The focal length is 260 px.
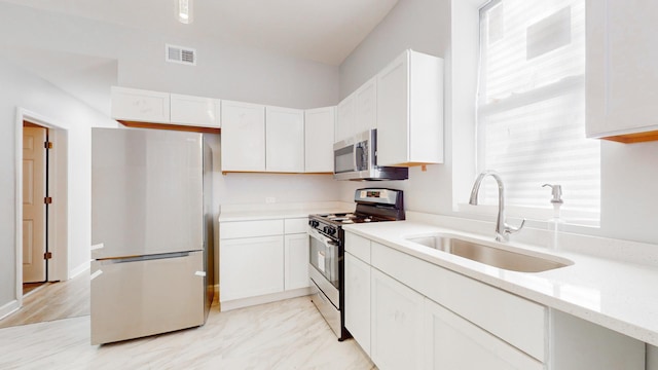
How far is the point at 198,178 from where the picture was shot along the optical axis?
7.07ft

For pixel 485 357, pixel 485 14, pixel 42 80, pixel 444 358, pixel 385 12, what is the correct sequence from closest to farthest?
1. pixel 485 357
2. pixel 444 358
3. pixel 485 14
4. pixel 385 12
5. pixel 42 80

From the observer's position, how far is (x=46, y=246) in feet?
10.8

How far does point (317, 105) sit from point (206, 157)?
1.72 m

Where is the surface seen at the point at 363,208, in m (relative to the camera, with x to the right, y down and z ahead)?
(0.36, 0.24, 2.66)

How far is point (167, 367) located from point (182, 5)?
7.24 feet

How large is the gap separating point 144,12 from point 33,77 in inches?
66.0

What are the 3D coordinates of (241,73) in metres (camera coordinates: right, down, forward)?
(-1.06, -1.34, 3.09)

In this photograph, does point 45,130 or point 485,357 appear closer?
point 485,357

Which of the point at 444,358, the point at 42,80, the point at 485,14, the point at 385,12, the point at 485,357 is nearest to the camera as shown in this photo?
the point at 485,357

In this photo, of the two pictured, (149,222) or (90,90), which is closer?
(149,222)

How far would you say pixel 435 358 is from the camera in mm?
1100

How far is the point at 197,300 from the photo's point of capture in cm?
216

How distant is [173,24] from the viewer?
2.64 m

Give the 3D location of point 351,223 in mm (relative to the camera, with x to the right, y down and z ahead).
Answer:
(176, 308, 2047)

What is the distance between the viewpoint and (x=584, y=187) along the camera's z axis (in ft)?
4.12

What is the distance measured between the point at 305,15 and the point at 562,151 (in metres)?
2.40

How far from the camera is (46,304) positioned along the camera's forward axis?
265cm

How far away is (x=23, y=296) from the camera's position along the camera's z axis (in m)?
2.79

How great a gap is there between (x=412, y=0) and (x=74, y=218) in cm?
498

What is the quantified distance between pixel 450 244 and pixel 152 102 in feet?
9.39

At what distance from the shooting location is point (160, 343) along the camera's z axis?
199 centimetres

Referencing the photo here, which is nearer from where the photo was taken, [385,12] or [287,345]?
[287,345]
